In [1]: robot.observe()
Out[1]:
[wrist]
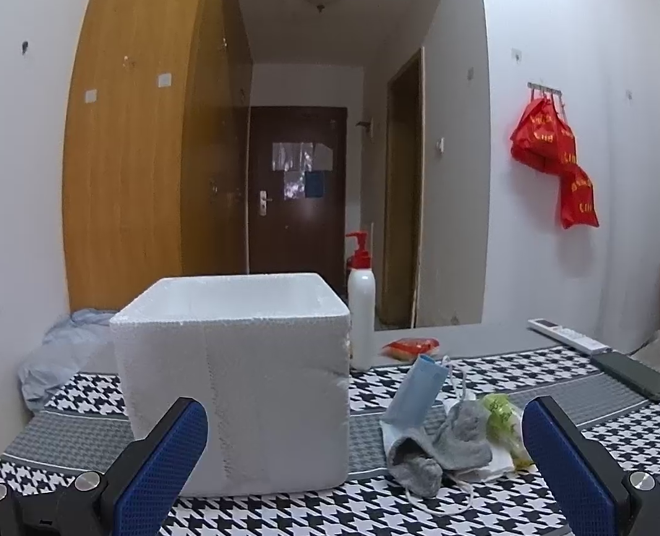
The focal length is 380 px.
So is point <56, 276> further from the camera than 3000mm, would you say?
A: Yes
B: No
B

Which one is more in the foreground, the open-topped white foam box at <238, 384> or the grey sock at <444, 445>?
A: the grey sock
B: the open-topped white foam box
B

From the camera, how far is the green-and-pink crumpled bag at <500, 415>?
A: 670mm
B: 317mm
B

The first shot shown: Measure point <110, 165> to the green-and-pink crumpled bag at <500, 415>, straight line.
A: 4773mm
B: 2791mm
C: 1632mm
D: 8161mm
C

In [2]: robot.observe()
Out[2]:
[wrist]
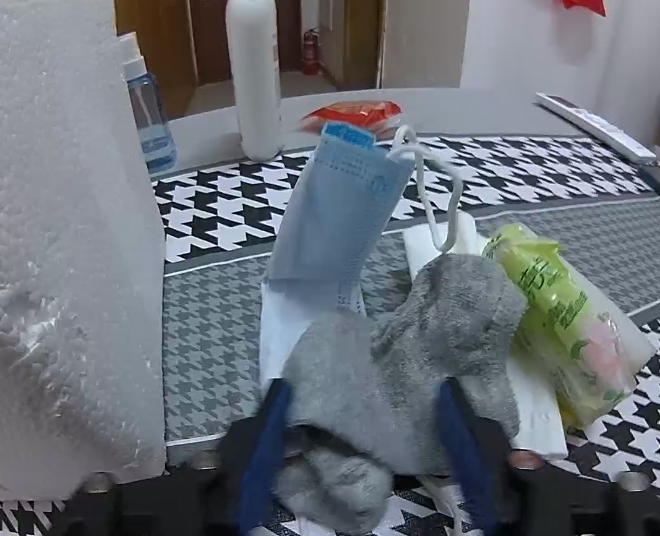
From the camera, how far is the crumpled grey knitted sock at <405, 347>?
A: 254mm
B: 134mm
B

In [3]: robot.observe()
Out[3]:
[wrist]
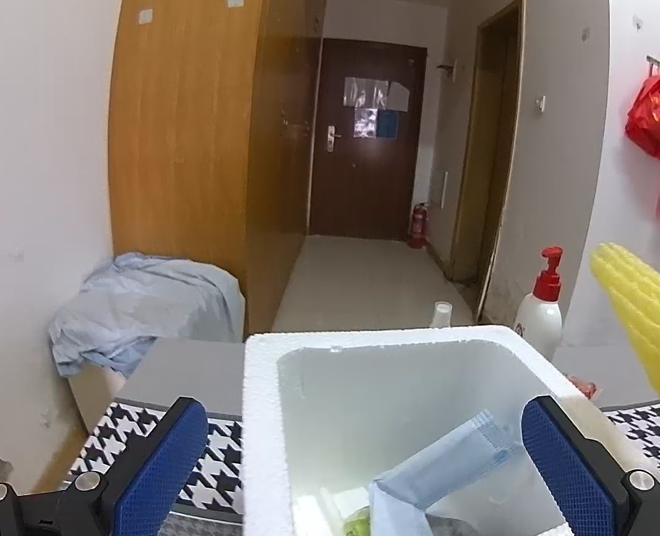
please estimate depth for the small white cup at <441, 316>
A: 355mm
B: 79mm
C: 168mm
A

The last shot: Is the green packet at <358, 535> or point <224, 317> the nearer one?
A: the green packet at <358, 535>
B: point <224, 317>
A

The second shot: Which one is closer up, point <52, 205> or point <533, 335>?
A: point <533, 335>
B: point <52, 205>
B

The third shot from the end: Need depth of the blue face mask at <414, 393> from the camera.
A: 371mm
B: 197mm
A

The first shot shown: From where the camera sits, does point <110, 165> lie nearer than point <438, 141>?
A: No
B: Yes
B

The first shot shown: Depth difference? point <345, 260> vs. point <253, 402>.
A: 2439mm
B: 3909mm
B

